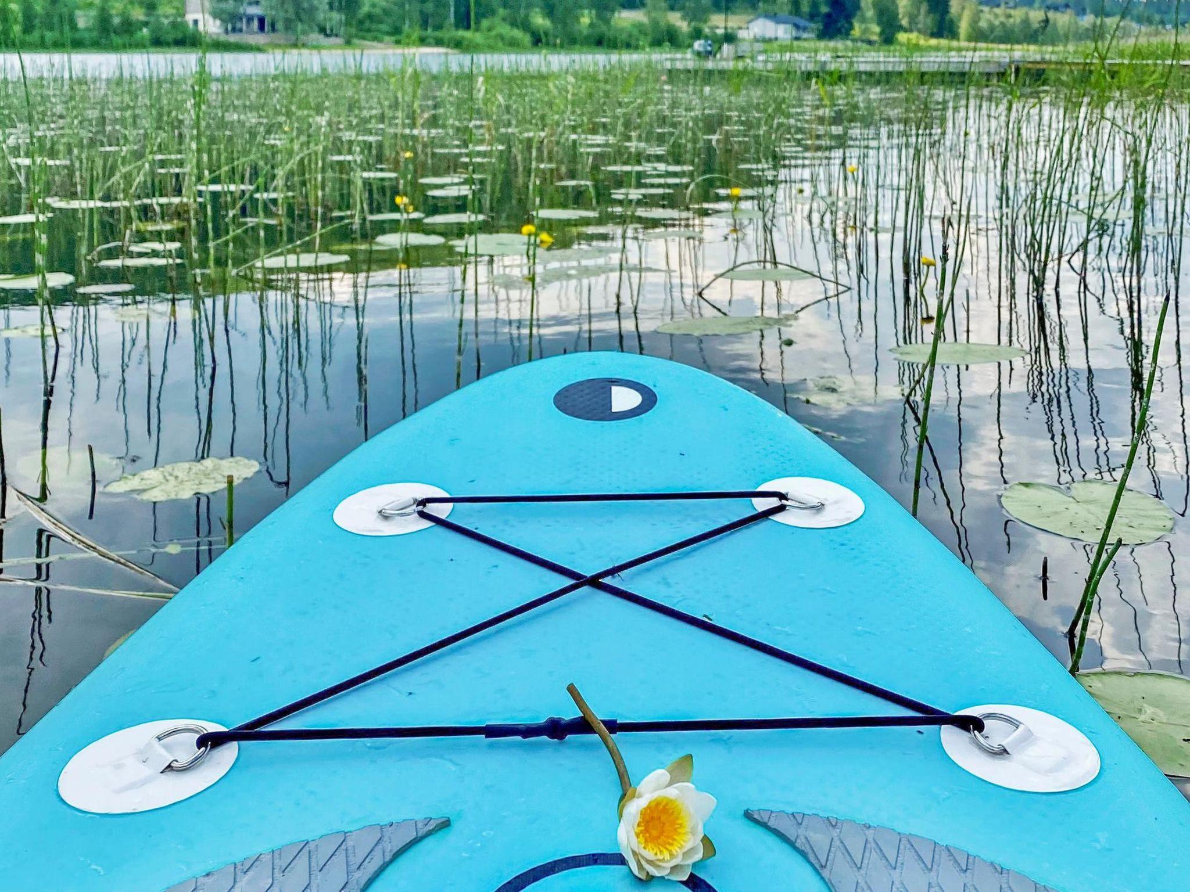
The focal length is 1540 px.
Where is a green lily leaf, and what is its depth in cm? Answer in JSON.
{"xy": [1088, 510], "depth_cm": 135.0}
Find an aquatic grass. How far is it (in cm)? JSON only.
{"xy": [1106, 535], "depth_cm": 108.4}
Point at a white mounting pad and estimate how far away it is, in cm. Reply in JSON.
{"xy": [139, 769], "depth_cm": 82.7}
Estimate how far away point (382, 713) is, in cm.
87.1
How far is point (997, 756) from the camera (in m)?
0.84
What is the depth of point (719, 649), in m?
0.93
